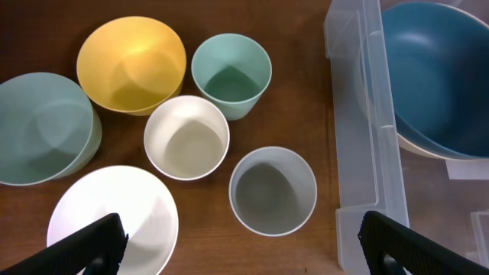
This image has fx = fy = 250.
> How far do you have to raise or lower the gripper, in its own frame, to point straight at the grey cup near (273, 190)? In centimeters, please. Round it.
11 centimetres down.
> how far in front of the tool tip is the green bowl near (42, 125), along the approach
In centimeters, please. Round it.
~20 centimetres.
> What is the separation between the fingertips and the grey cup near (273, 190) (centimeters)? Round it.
~20 centimetres.
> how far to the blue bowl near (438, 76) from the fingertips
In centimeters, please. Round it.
~39 centimetres.
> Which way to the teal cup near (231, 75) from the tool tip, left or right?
Left.
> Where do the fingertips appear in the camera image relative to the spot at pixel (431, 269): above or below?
Above.
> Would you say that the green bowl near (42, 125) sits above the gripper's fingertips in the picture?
Yes.
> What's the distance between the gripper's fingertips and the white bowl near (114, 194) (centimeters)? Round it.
~23 centimetres.
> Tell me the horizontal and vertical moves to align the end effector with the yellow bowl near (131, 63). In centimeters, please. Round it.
15 centimetres left and 2 centimetres up.
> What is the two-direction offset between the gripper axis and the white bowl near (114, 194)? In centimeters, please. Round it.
14 centimetres left and 10 centimetres down.
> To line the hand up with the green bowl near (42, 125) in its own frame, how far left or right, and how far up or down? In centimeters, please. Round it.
24 centimetres left and 4 centimetres down.
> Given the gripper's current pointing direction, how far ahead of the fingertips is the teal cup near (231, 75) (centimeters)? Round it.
~24 centimetres.
